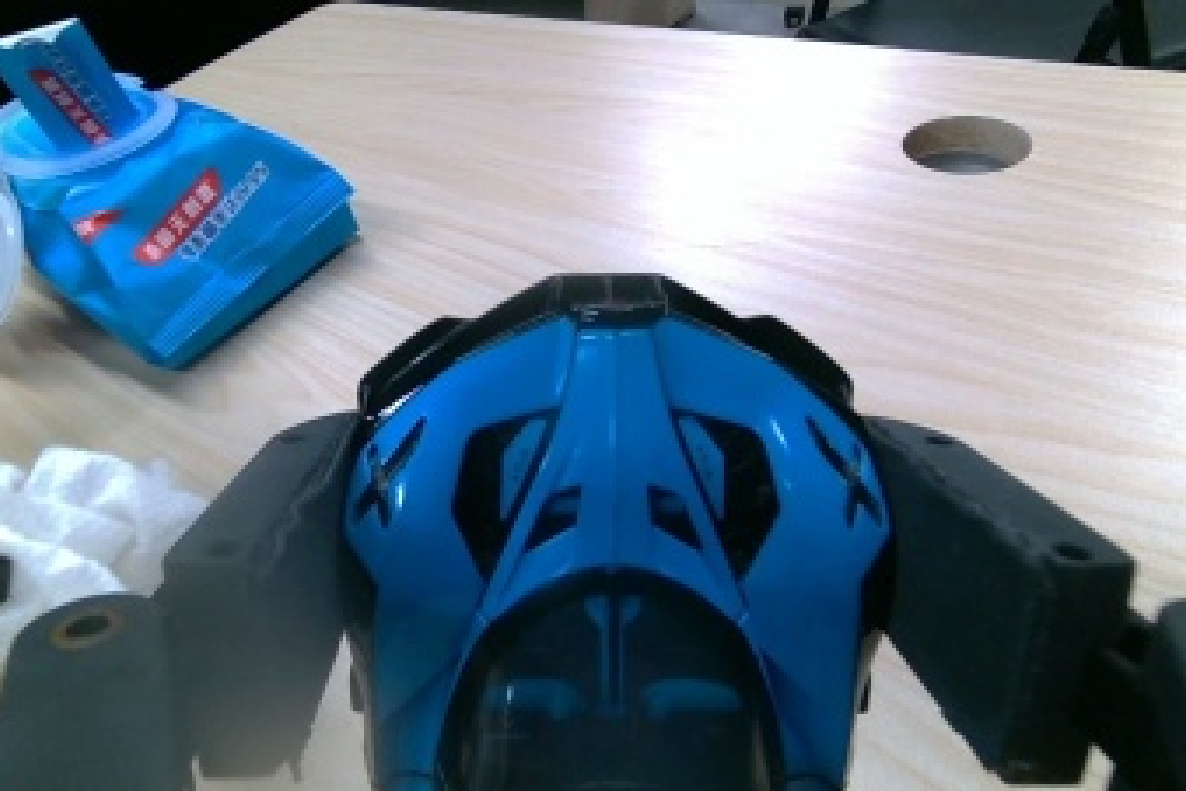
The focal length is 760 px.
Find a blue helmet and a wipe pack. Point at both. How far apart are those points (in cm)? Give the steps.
Blue helmet: at (617, 516), depth ~ 7.2 cm
Wipe pack: at (176, 215), depth ~ 30.3 cm
Difference across the image ~ 17.7 cm
Depth difference = 30.3 - 7.2 = 23.1 cm
Straight-line distance = sqrt(difference across the image**2 + depth difference**2) = sqrt(17.7**2 + 23.1**2) = 29.1 cm
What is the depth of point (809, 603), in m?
0.07
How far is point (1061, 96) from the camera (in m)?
0.33
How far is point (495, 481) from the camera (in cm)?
7.4
